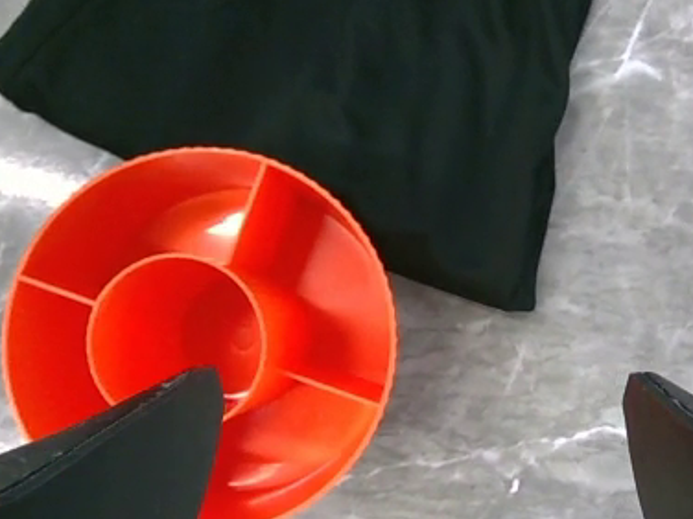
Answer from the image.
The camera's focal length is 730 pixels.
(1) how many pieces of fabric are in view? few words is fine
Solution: Just one piece
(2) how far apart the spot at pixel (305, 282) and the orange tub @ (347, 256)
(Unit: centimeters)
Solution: 2.5 cm
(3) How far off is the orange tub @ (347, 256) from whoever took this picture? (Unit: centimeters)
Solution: 34.2 cm
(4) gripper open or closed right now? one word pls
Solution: Open
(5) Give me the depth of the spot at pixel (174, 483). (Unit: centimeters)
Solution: 12.9 cm
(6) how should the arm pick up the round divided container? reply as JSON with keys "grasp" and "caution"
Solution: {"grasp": "pinch the outer rim wall with one finger inside and one outside", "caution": "use light force and keep it level, the plastic wall looks thin"}
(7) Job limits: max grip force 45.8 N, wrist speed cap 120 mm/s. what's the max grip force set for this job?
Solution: The max grip force is set to 45.8 N.
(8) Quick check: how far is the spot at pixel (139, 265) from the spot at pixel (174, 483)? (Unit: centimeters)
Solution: 14.7 cm
